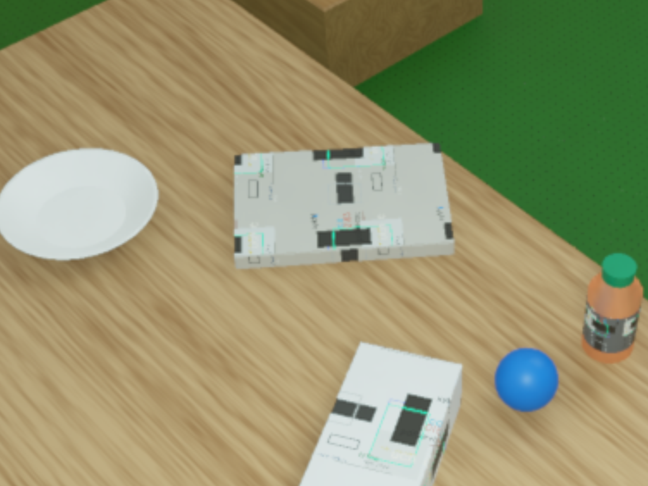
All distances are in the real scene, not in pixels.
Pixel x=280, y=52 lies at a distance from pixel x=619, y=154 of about ninety-three centimetres.
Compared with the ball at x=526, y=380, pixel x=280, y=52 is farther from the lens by forty-one centimetres.
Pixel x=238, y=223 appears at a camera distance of one hundred thirty-two centimetres.
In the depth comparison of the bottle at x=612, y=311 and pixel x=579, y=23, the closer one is the bottle at x=612, y=311.
